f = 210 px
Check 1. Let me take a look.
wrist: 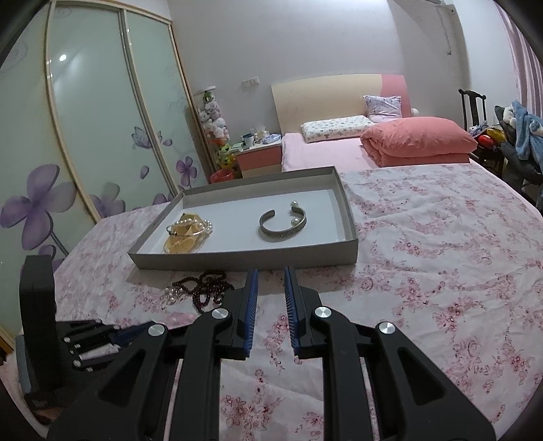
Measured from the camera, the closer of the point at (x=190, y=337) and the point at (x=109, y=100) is the point at (x=190, y=337).
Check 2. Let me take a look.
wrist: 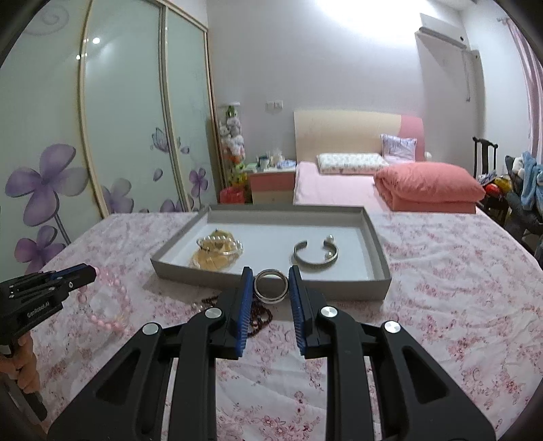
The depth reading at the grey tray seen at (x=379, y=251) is 26.1 centimeters.
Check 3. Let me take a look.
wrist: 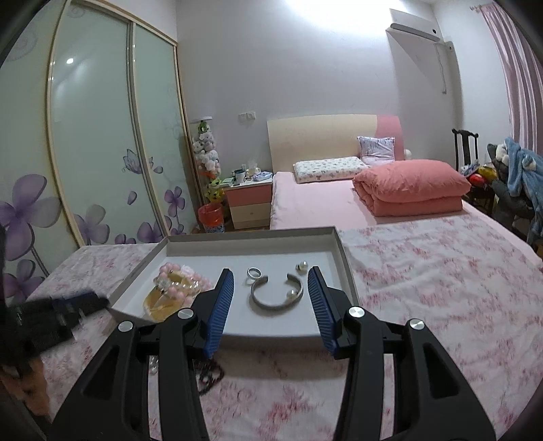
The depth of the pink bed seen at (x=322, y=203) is 133.2 centimeters.
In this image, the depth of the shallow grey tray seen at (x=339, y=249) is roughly 30.0 centimeters.
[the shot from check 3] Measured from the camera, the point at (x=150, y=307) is 22.3 centimeters away.
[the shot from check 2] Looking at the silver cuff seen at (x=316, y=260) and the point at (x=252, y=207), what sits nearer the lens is the silver cuff seen at (x=316, y=260).
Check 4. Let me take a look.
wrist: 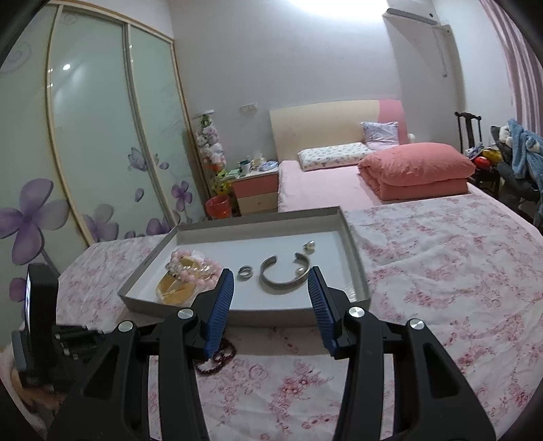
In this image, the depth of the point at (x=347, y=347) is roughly 6.2 centimeters.
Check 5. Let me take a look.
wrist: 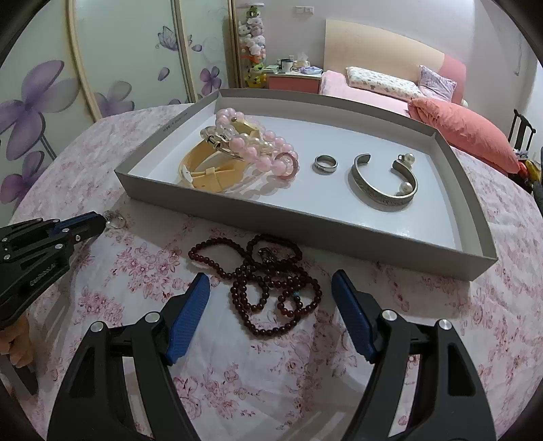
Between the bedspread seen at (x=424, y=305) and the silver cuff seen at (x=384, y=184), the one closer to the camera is the bedspread.
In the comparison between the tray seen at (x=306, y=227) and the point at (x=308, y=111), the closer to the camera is the tray seen at (x=306, y=227).
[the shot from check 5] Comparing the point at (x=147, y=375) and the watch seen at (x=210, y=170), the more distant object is the watch seen at (x=210, y=170).
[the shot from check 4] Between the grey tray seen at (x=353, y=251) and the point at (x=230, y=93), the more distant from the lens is the point at (x=230, y=93).
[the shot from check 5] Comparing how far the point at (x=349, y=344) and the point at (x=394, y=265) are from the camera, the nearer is the point at (x=349, y=344).
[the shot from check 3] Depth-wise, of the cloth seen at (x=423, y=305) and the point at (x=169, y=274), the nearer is the cloth seen at (x=423, y=305).
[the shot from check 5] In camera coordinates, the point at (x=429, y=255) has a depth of 10.0 centimeters.
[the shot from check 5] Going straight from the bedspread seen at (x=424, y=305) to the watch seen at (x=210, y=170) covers 18.5 centimeters.
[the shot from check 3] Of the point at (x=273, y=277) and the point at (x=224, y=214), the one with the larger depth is the point at (x=224, y=214).
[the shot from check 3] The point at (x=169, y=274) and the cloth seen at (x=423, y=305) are 33.6 centimeters apart.
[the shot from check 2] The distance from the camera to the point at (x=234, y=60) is 181.0 centimeters.
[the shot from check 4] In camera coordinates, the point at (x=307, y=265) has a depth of 26.9 centimeters.
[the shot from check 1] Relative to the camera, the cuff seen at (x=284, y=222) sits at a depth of 30.9 centimeters.
